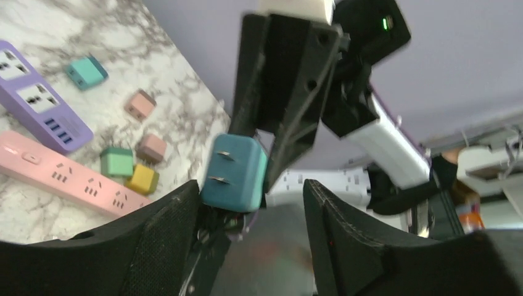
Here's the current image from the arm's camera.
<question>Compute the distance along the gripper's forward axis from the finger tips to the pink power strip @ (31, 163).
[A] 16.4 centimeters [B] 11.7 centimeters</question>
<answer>B</answer>
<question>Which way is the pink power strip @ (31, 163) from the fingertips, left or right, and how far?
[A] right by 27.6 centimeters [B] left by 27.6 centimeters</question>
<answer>B</answer>
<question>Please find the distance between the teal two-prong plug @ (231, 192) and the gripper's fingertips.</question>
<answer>1.3 centimeters</answer>
